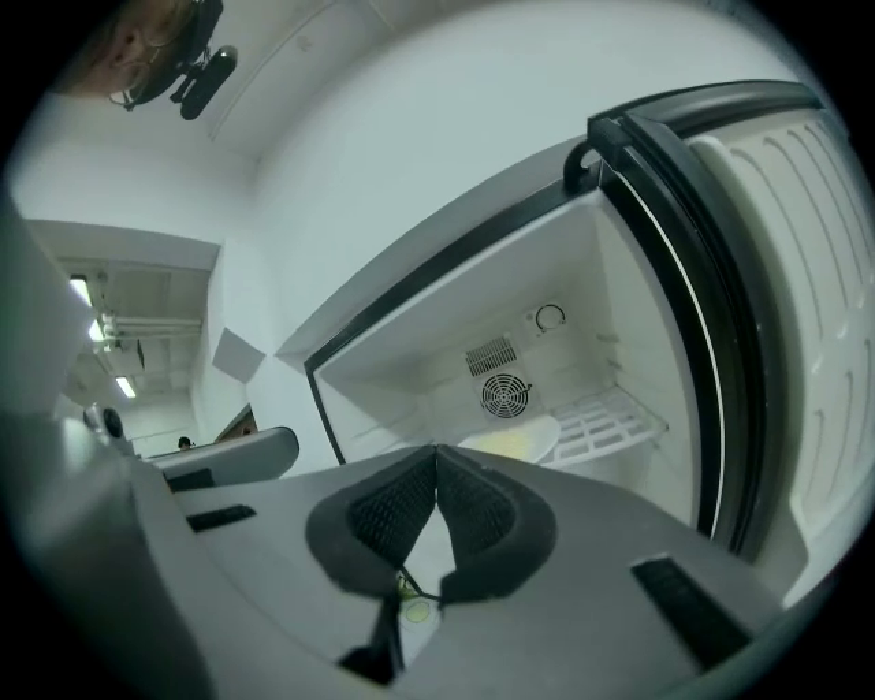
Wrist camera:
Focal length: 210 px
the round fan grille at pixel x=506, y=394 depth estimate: 339 mm
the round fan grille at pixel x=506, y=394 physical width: 78 mm
